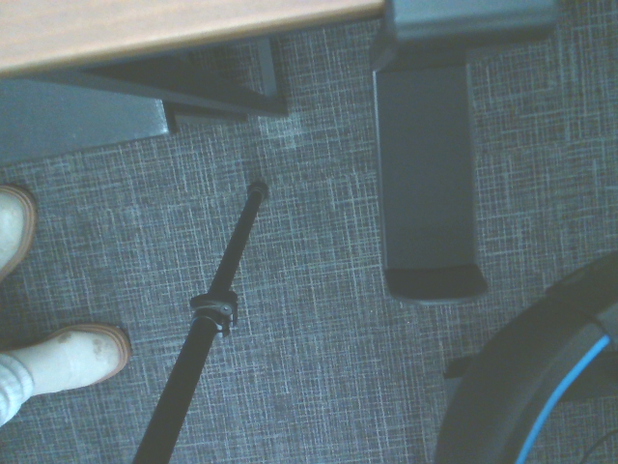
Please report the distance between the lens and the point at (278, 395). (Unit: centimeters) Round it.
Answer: 99cm
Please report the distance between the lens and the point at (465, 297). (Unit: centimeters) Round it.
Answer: 24cm
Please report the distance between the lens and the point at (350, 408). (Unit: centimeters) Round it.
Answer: 99cm
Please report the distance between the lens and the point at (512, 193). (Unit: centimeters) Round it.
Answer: 92cm
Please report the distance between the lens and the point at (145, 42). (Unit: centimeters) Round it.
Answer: 15cm
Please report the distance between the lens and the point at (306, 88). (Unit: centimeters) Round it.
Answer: 90cm
